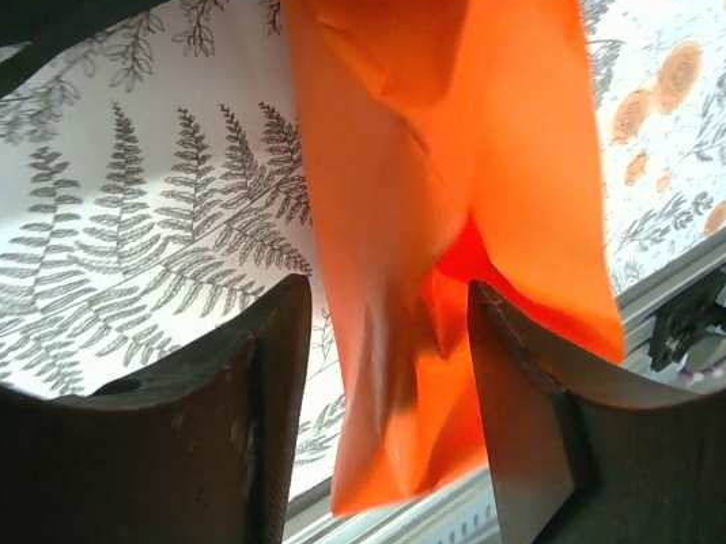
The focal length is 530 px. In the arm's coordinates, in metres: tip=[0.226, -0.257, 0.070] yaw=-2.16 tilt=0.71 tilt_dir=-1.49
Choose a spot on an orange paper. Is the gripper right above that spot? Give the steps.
Orange paper: pixel (441, 63)
Spot straight below the gripper: (388, 288)
Gap right in the picture ~ 0.003 m
Gap up in the picture ~ 0.064 m
Picture right, in the arm's axes = (cos(yaw), sin(yaw)) = (cos(-2.16), sin(-2.16)) = (-0.556, -0.831)
Picture up, in the arm's axes = (-sin(yaw), cos(yaw)) = (0.831, -0.556)
Move = gap right * picture right + gap up * picture up = 0.003 * (-0.556, -0.831) + 0.064 * (0.831, -0.556) = (0.052, -0.038) m
New position = tip + move = (0.226, -0.257) + (0.052, -0.038) = (0.278, -0.295) m
Length of the move = sqrt(0.052**2 + (-0.038)**2) = 0.064 m
Lined up (within 0.02 m)? 0.064 >= 0.02, so no
